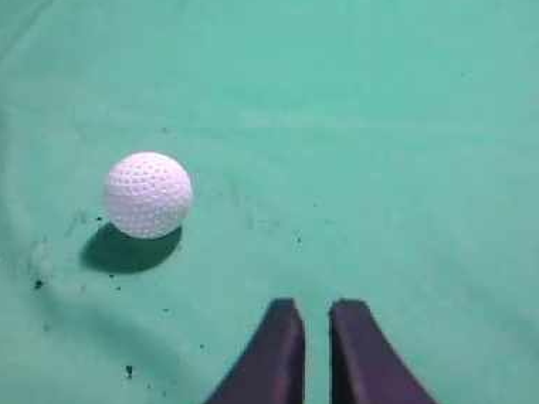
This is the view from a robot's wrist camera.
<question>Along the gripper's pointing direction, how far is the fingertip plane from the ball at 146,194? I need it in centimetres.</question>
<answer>Looks like 17.1cm.</answer>
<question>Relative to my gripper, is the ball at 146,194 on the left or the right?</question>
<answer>Hmm, left.</answer>
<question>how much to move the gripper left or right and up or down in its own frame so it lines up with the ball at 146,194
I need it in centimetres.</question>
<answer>Go 6.8cm left and 7.2cm down.</answer>
